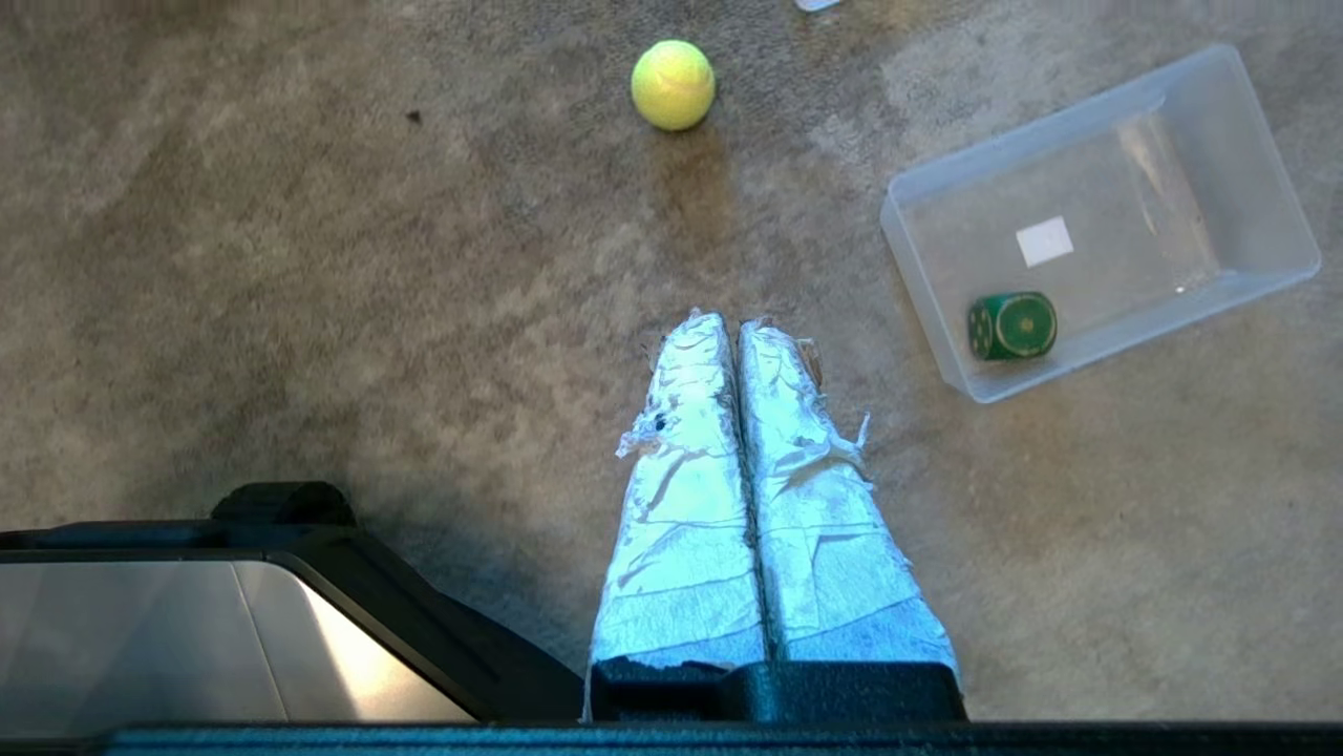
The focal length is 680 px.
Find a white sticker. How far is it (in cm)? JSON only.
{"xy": [1042, 239], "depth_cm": 55.1}
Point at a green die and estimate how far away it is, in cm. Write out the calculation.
Location: (1014, 321)
Endpoints: (1013, 293), (1013, 359)
Apparent span = 359 - 293 = 66 px
True span ≈ 4.9 cm
Distance from the camera = focal length * true span / apparent span = 680 * 4.9 / 66 = 50.5 cm
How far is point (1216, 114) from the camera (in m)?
0.50
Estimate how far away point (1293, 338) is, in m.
0.55
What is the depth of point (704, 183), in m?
0.56
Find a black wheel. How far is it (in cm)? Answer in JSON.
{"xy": [305, 502], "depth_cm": 51.4}
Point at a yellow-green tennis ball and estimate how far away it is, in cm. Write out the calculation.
Location: (674, 71)
Endpoints: (642, 54), (704, 116)
Apparent span = sqrt((704 - 642)^2 + (116 - 54)^2) = 88 px
True span ≈ 6.5 cm
Distance from the camera = focal length * true span / apparent span = 680 * 6.5 / 88 = 50.2 cm
